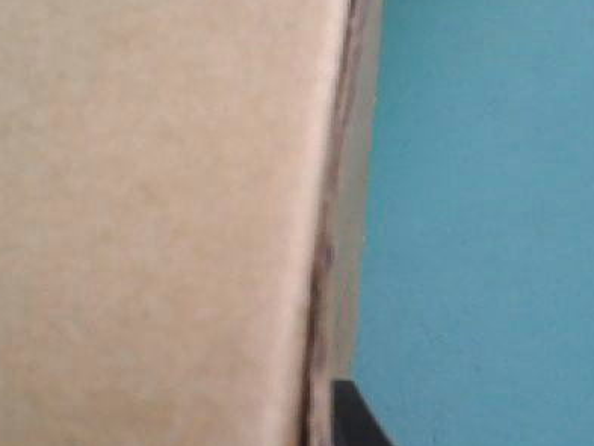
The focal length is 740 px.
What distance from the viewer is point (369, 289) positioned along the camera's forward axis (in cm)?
35.7

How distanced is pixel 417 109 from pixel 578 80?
8.7 centimetres

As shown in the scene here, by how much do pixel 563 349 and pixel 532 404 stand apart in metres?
0.030

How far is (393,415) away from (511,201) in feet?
0.406

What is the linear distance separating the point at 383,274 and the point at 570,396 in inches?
3.90

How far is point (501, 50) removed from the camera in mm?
416

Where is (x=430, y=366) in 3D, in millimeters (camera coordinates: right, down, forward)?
(61, 65, 340)

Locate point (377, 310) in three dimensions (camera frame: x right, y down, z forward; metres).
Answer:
(0.038, 0.041, 0.352)

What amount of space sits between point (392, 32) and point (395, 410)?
211 millimetres

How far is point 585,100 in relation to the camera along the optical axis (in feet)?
1.313

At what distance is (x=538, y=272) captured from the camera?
1.176 ft

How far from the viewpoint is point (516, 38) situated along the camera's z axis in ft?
1.375

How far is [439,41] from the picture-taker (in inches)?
16.52

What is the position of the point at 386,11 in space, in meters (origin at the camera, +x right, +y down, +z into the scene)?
(0.051, -0.121, 0.430)

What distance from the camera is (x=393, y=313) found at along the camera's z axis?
0.351 m

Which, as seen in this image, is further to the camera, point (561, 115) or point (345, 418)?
point (561, 115)

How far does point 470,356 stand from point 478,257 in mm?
49

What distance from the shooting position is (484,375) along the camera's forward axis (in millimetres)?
338

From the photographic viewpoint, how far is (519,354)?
0.342 m

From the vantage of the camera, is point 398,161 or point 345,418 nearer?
point 345,418
